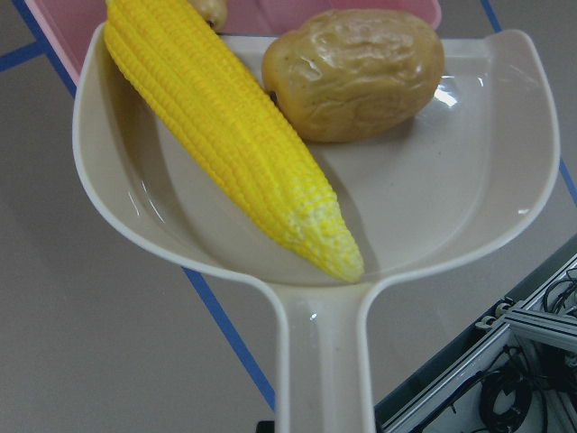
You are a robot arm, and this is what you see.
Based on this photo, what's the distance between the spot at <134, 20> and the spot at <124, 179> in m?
0.071 m

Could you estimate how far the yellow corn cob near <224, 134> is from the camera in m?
0.172 m

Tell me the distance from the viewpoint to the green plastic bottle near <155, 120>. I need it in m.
Not in view

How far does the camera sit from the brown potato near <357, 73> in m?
0.177 m

